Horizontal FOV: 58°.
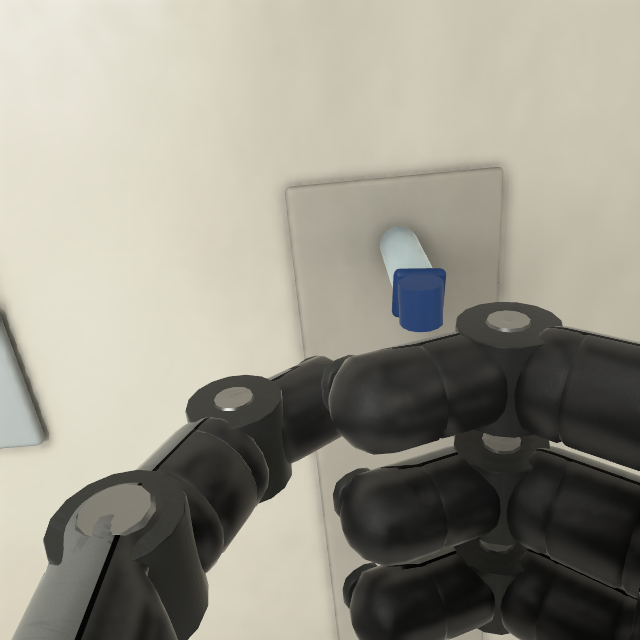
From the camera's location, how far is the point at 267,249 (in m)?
0.280

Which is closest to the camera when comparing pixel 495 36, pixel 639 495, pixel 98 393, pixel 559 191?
pixel 639 495

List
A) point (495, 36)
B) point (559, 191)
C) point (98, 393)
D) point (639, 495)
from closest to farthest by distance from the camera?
point (639, 495) < point (495, 36) < point (559, 191) < point (98, 393)

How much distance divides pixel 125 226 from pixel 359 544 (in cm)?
22.2

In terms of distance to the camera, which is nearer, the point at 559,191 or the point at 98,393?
the point at 559,191

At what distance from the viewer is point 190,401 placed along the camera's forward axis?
11.7cm

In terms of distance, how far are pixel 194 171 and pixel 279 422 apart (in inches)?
7.09

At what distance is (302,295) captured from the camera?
28.6cm

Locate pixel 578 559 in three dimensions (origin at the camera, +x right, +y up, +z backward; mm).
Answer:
(39, -36, -88)

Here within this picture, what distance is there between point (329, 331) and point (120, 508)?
0.210 m

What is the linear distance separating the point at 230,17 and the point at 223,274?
11.3 cm

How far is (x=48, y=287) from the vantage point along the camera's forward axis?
0.288 meters

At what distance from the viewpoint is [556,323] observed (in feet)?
0.289

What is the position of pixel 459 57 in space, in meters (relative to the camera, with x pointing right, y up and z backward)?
(0.059, 0.111, -0.244)

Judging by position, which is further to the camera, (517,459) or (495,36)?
(495,36)

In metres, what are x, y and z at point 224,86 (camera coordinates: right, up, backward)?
(-0.041, 0.100, -0.248)

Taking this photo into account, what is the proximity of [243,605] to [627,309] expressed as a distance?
0.993ft

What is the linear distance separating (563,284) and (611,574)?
22.6cm

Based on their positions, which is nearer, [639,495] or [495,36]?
[639,495]

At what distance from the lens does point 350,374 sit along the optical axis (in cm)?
8.4

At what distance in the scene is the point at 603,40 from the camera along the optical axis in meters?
0.242

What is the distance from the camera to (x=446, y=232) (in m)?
0.272

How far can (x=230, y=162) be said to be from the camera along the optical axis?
0.860ft
